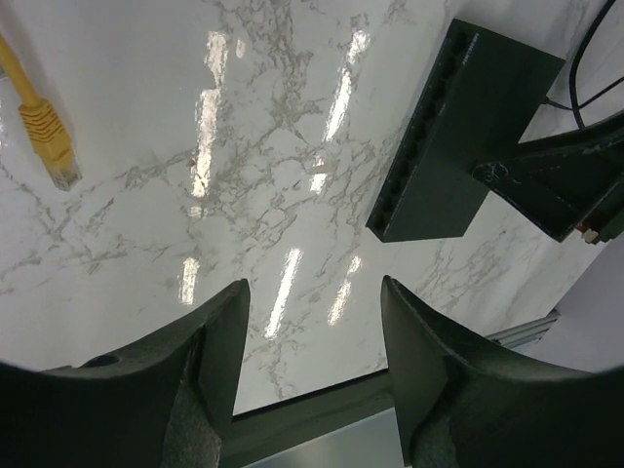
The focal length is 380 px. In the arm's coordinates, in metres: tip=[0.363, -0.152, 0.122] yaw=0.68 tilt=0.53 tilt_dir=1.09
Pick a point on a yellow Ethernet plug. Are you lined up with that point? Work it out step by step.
Yellow Ethernet plug: pixel (49, 136)
Going straight down, the gripper lands at: (226, 164)
Offset right in the image: about -0.077 m
Offset up in the image: about 0.040 m
Image right, in the arm's axes = (cos(yaw), sin(yaw)) = (cos(0.68), sin(0.68)) = (0.778, 0.629)
Image up, in the arm's axes = (-sin(yaw), cos(yaw)) = (-0.629, 0.778)
Move = offset right * image right + offset up * image up = -0.077 * (0.778, 0.629) + 0.040 * (-0.629, 0.778) = (-0.085, -0.017) m
Target = tip + move = (0.363, -0.152) + (-0.085, -0.017) = (0.278, -0.169) m
Length of the move = sqrt((-0.085)^2 + (-0.017)^2) = 0.087 m
Lined up (within 0.02 m)? 0.087 >= 0.02, so no
